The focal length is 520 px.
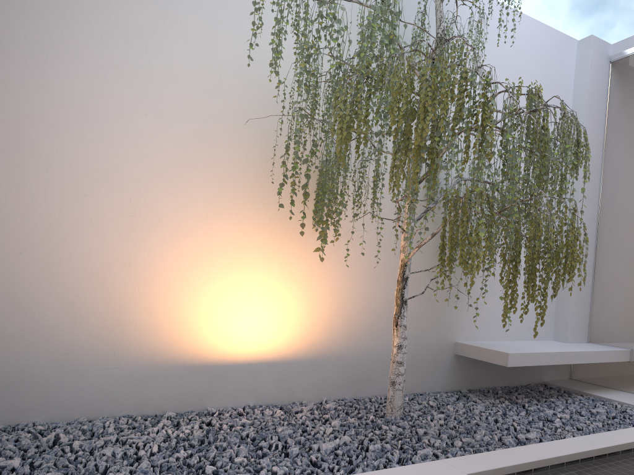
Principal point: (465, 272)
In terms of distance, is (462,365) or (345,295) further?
(462,365)

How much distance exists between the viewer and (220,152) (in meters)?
3.27

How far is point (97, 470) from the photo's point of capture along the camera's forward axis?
2210mm

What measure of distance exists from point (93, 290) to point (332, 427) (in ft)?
5.09

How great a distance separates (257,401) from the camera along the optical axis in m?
3.44

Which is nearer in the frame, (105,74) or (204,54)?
(105,74)

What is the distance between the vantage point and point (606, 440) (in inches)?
121

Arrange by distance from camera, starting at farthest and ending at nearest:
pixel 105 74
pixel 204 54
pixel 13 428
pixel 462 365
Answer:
1. pixel 462 365
2. pixel 204 54
3. pixel 105 74
4. pixel 13 428

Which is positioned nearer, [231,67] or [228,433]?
[228,433]

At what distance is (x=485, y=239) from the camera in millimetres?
2736

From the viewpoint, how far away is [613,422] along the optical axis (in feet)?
11.9

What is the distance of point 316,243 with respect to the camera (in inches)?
144

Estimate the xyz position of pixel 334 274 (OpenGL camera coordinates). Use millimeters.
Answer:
(-925, -16, -3735)

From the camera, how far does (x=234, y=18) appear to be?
3299mm

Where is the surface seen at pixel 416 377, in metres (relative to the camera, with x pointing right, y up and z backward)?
(-0.36, -0.84, -4.16)

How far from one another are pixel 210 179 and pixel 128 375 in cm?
125

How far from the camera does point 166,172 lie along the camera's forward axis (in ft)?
10.2

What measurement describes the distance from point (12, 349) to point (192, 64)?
1858 mm

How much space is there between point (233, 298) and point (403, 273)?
1.09 metres

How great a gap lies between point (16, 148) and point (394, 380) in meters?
2.42

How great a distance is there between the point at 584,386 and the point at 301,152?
321 centimetres

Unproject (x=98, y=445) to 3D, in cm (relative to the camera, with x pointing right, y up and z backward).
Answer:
(-172, -82, -248)

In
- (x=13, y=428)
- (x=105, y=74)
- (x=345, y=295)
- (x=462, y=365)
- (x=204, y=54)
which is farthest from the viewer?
(x=462, y=365)
